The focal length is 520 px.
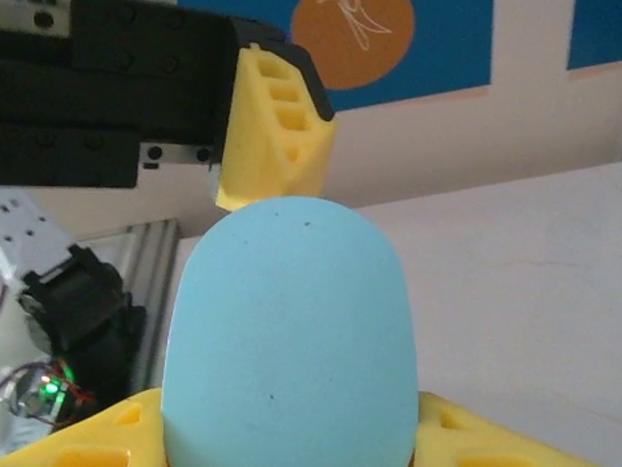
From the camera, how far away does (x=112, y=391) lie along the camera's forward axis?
52.3 cm

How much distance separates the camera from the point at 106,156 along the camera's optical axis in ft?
0.579

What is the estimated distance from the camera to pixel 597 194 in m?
0.711

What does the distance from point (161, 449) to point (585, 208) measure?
2.381ft

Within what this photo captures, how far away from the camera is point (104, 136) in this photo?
0.569 feet

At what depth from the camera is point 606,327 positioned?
517mm

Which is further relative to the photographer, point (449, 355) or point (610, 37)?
point (610, 37)

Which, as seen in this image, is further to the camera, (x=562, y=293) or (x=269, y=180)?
(x=562, y=293)

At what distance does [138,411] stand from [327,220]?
4.5 centimetres

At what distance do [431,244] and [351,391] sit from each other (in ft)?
1.999

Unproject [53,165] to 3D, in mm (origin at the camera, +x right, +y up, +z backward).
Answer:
(-86, 23, -170)

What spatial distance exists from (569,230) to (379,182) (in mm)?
278

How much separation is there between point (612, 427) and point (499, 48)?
0.504 metres

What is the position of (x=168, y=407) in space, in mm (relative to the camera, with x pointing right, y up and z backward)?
(-21, -26, -77)

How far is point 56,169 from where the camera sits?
0.171 metres

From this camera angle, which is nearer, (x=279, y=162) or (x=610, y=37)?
(x=279, y=162)

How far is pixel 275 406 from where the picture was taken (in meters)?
0.077

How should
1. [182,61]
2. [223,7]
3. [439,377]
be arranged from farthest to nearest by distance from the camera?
[223,7] → [439,377] → [182,61]

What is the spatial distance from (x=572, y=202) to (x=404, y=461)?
2.365 feet

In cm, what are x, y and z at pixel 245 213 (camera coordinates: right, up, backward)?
(-1.2, 0.4, -9.2)

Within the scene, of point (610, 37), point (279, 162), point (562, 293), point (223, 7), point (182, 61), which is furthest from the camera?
point (610, 37)

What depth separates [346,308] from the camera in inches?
3.36

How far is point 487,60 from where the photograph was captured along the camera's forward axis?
28.78 inches
